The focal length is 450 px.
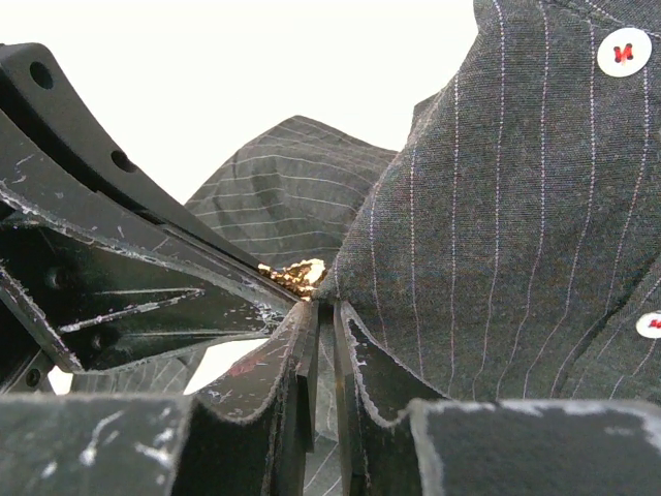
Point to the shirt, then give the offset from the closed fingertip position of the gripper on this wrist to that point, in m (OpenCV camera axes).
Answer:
(538,207), offset (0.067, -0.034, -0.011)

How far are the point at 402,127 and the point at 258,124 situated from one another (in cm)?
13.1

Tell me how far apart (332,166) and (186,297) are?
0.134 m

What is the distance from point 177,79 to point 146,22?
0.128 metres

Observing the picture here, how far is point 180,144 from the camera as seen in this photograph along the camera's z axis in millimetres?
415

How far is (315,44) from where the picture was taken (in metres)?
0.361

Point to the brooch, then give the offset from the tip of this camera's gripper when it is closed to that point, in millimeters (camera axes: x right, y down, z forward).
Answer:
(297, 275), offset (-10, -11, 20)

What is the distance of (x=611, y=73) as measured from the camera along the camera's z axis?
119mm

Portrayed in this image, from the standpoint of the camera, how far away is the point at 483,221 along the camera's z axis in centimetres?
14.4

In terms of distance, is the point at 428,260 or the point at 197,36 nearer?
the point at 428,260

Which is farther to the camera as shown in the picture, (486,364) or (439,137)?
(486,364)

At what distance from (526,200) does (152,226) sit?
0.116 m

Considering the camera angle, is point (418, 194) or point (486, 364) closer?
point (418, 194)

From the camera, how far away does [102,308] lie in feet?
0.501

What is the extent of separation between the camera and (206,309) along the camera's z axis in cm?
15.1

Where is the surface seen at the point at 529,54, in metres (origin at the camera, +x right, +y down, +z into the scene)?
(0.055, -0.053, 0.122)

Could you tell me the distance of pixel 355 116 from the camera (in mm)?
319

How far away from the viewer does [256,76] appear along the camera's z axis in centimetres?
38.6

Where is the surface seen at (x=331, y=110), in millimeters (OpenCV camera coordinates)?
(0, -103, 333)
